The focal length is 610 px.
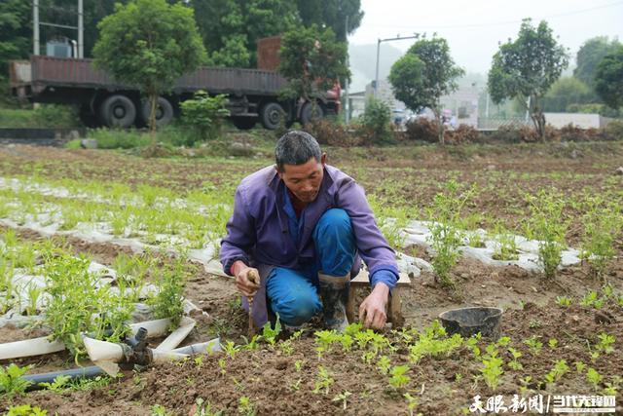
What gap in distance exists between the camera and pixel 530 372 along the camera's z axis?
2.08m

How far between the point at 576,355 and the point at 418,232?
2.97 m

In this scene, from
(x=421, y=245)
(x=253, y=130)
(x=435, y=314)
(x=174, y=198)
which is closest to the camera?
(x=435, y=314)

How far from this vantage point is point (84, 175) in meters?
9.51

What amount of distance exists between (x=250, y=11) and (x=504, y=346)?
2782cm

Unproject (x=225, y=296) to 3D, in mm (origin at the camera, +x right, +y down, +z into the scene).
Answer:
(-502, 516, 3582)

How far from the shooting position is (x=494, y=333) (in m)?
2.82

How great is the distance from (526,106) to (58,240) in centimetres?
1995

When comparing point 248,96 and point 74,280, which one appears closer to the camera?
point 74,280

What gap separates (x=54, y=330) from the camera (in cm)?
268

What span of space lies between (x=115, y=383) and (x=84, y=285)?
500mm

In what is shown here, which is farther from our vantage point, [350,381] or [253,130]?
[253,130]

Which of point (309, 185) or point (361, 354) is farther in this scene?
point (309, 185)

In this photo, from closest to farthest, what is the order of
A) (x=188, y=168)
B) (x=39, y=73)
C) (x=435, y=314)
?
(x=435, y=314) < (x=188, y=168) < (x=39, y=73)

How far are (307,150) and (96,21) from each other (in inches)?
1123

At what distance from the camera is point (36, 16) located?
21859 millimetres

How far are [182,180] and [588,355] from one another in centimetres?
758

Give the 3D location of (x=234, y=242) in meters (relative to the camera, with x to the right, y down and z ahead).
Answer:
(-0.38, 0.17, 3.02)

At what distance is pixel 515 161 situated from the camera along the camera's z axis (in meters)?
18.4

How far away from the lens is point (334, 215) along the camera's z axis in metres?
2.85

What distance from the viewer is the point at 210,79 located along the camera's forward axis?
1955 centimetres

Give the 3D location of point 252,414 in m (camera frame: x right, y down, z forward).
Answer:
(-0.18, 0.65, 1.93)

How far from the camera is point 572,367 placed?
212cm
